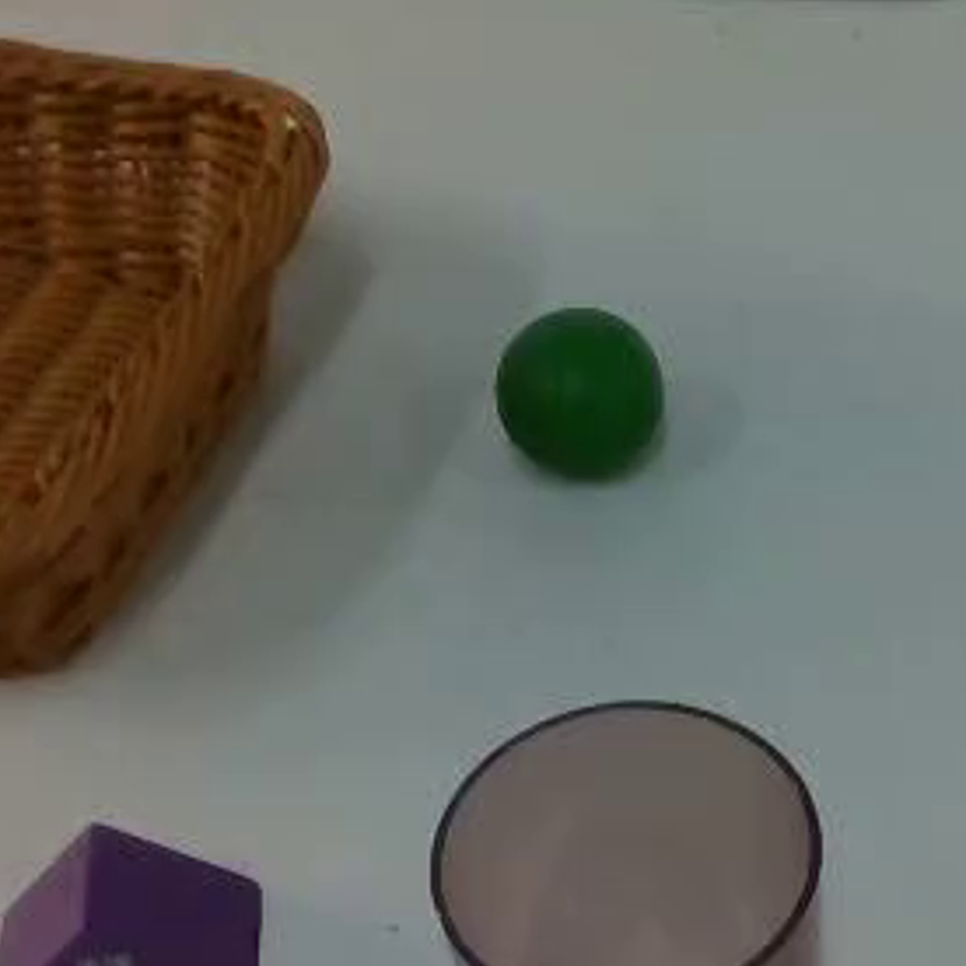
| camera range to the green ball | 21.8 inches |
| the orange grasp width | not found |
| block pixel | (120, 922) |
